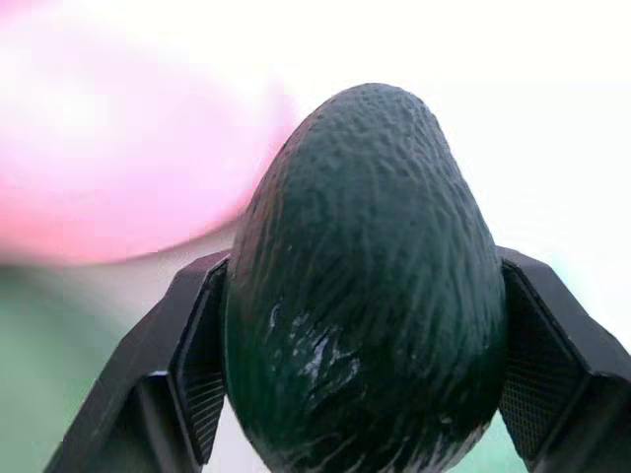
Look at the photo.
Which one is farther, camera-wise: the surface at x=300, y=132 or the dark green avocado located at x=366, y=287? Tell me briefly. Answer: the surface at x=300, y=132
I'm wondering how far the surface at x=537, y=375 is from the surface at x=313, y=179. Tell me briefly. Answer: approx 5.0 centimetres
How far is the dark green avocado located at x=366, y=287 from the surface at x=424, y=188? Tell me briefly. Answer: Around 2.0 centimetres.
